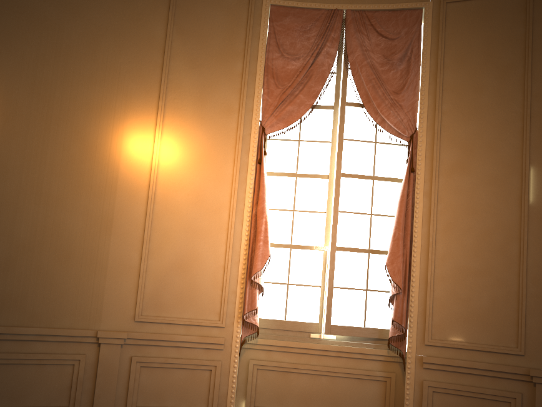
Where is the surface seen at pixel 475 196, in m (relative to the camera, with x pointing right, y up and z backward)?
(1.57, 0.05, -4.22)

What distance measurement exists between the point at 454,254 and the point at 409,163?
0.80 metres

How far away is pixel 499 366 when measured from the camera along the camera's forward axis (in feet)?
12.7

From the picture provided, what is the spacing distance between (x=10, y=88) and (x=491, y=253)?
3.70 m

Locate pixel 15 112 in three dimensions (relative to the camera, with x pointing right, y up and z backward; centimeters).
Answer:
(-183, 64, -403)

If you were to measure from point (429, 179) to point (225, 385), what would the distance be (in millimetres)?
2292

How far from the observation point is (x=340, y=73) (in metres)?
4.91

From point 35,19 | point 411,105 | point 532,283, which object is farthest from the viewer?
point 411,105

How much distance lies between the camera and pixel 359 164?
4691 mm

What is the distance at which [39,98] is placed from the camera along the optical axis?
13.6 ft

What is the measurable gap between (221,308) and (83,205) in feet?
4.32

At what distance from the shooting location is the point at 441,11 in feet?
15.1

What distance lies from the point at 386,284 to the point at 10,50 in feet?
11.0

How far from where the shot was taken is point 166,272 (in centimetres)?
435

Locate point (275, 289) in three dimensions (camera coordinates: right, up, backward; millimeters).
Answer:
(35, -726, -4671)

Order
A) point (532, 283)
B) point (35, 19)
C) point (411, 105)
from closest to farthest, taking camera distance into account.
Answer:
point (532, 283) < point (35, 19) < point (411, 105)

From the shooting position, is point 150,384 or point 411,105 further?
point 411,105

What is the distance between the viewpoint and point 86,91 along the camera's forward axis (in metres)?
4.31

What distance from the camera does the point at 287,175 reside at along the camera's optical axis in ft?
15.8

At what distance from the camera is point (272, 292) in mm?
4666

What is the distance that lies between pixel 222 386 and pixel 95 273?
4.30 feet

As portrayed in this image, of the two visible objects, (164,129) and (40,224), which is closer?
(40,224)

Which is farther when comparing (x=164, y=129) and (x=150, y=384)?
(x=164, y=129)
